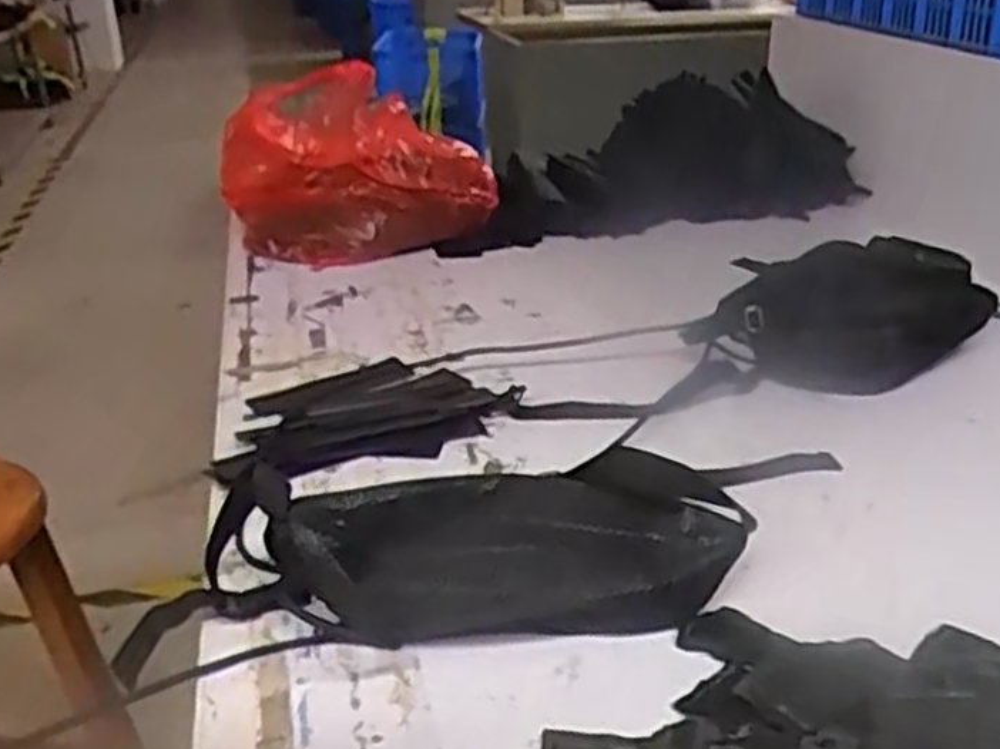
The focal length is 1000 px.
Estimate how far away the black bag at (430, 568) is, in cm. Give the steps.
Opposite edges: (150, 610), (747, 543)
Actual size ≈ 36.5 cm
Size in the image = √((747 - 150)² + (610 - 543)²) = 601 px
Distance = focal length · actual size / size in the image = 1000 · 36.5 / 601 = 60.7 cm
